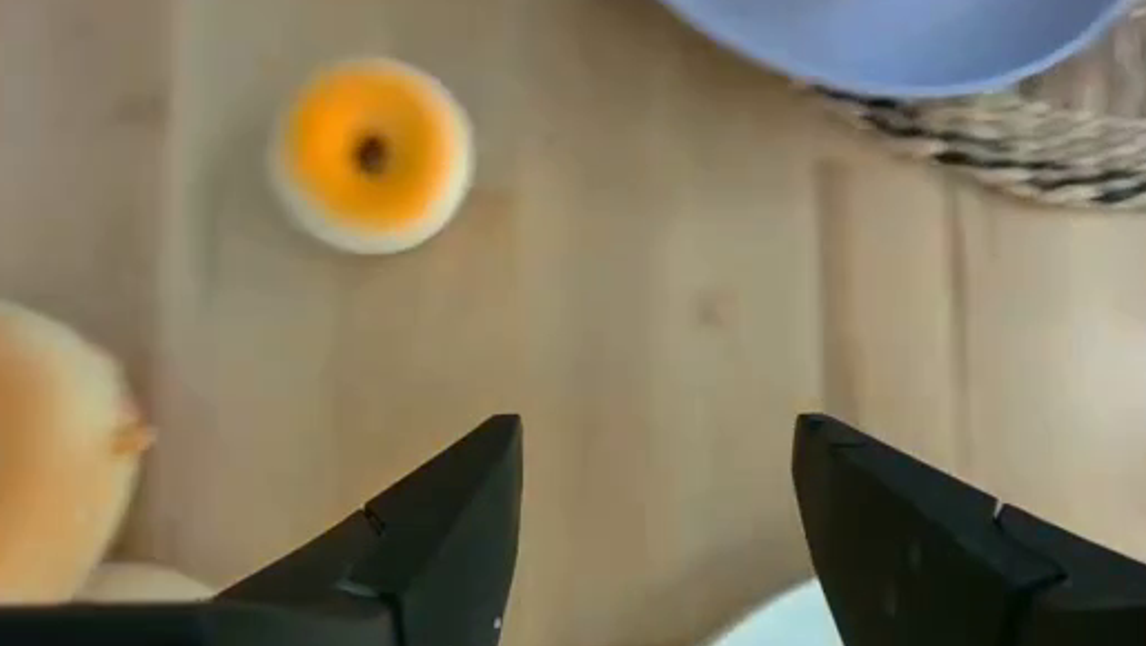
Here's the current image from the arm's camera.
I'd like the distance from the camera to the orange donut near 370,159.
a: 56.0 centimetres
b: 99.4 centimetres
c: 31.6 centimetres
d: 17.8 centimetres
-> d
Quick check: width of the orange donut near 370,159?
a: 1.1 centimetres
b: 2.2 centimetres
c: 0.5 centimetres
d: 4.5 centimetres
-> d
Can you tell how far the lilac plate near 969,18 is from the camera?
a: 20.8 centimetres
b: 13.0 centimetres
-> a
